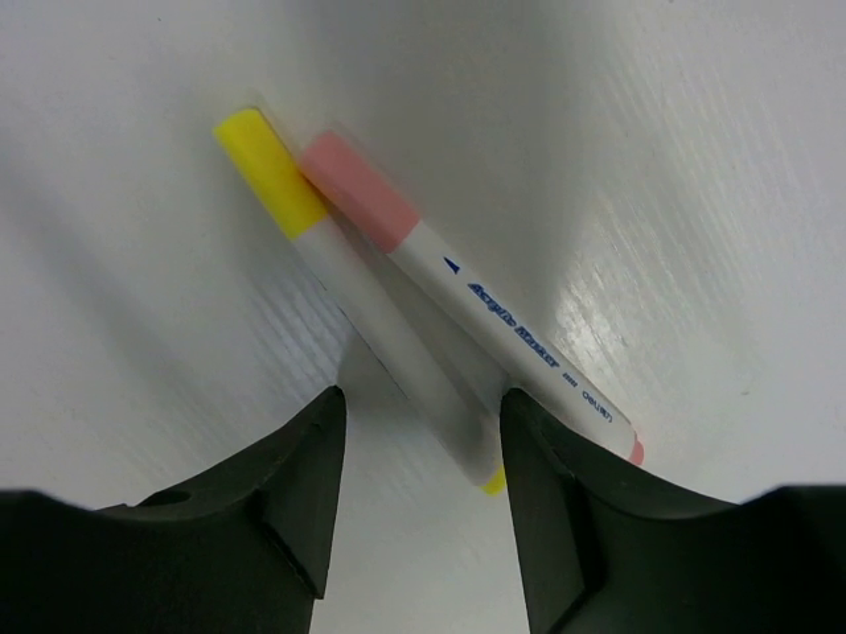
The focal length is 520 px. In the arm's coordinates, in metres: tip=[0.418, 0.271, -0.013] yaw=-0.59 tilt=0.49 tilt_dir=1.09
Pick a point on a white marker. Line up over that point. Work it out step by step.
White marker: pixel (468, 435)
Where the gripper would land: (422, 398)
Offset right in the image: about 0.014 m
Offset up in the image: about -0.011 m
Image right, in the arm's axes = (cos(yaw), sin(yaw)) = (cos(-0.59), sin(-0.59)) = (0.831, -0.556)
Image up, in the arm's axes = (-sin(yaw), cos(yaw)) = (0.556, 0.831)
Move = offset right * image right + offset up * image up = 0.014 * (0.831, -0.556) + (-0.011) * (0.556, 0.831) = (0.006, -0.017) m
Goal = tip + move = (0.418, 0.271) + (0.006, -0.017) = (0.424, 0.254) m
Length of the move = sqrt(0.006^2 + (-0.017)^2) = 0.018 m
Lined up to begin with (within 0.02 m)? 0.018 < 0.02, so yes
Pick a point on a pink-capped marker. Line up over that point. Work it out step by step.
Pink-capped marker: pixel (333, 165)
Where the gripper would land: (422, 398)
Offset right in the image: about -0.020 m
Offset up in the image: about 0.065 m
Image right, in the arm's axes = (cos(yaw), sin(yaw)) = (cos(-0.59), sin(-0.59)) = (0.831, -0.556)
Image up, in the arm's axes = (-sin(yaw), cos(yaw)) = (0.556, 0.831)
Move = offset right * image right + offset up * image up = -0.020 * (0.831, -0.556) + 0.065 * (0.556, 0.831) = (0.020, 0.065) m
Goal = tip + move = (0.418, 0.271) + (0.020, 0.065) = (0.438, 0.336) m
Length of the move = sqrt(0.020^2 + 0.065^2) = 0.068 m
Lined up to begin with (within 0.02 m)? 0.068 >= 0.02, so no
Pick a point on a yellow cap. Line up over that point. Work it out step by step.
Yellow cap: pixel (251, 144)
Where the gripper would land: (422, 398)
Offset right in the image: about -0.040 m
Offset up in the image: about 0.070 m
Image right, in the arm's axes = (cos(yaw), sin(yaw)) = (cos(-0.59), sin(-0.59)) = (0.831, -0.556)
Image up, in the arm's axes = (-sin(yaw), cos(yaw)) = (0.556, 0.831)
Move = offset right * image right + offset up * image up = -0.040 * (0.831, -0.556) + 0.070 * (0.556, 0.831) = (0.006, 0.080) m
Goal = tip + move = (0.418, 0.271) + (0.006, 0.080) = (0.424, 0.351) m
Length of the move = sqrt(0.006^2 + 0.080^2) = 0.080 m
Lined up to begin with (within 0.02 m)? 0.080 >= 0.02, so no
